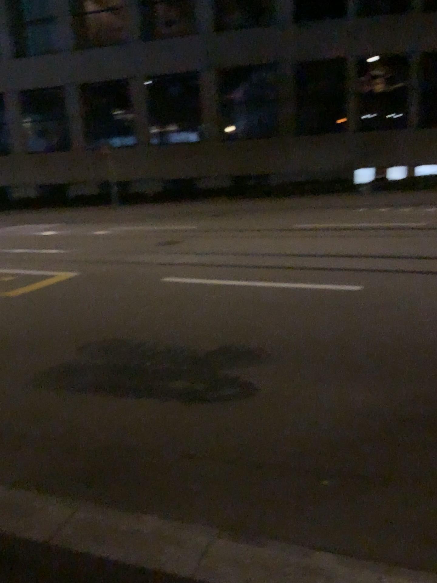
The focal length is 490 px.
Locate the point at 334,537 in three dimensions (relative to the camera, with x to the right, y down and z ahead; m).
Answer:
(0.54, 1.15, 2.24)

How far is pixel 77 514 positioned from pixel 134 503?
11.5 inches

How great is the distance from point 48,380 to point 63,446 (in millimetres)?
1123

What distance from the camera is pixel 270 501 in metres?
2.53

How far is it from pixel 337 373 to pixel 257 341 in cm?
99

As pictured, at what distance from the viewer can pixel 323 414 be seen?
3.31 meters

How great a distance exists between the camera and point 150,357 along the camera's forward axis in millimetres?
4508

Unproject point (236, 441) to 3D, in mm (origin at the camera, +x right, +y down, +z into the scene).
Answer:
(121, 985, 3078)

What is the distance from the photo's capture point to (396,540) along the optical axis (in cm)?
221

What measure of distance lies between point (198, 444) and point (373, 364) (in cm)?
170

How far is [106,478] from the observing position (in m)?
2.80

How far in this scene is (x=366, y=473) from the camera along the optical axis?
2.68 metres

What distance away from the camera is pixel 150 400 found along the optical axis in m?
3.70

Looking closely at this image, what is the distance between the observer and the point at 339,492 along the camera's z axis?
256 cm

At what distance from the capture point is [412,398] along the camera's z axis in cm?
339

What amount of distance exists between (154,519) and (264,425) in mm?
1075

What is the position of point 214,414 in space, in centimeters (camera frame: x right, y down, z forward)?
(-3, 91, 343)
